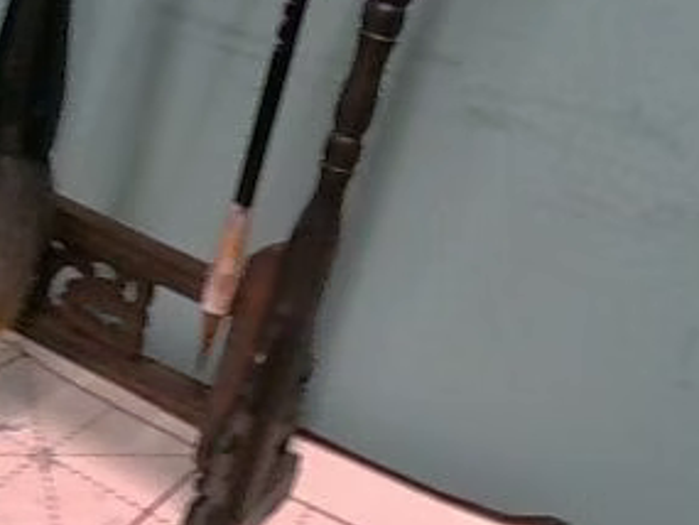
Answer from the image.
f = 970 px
Please report the distance between the lens and the spot at x=383, y=457.
Answer: 443 mm
Report the depth value at the spot at x=437, y=180.
Answer: 403 mm
Determine whether the spot at x=369, y=489 or the spot at x=106, y=249 is closer to the camera.
Answer: the spot at x=106, y=249
The spot at x=457, y=472 vs the spot at x=248, y=433: is the first one farther from the camera? Write 1 for yes and 0 for no.
Answer: 1
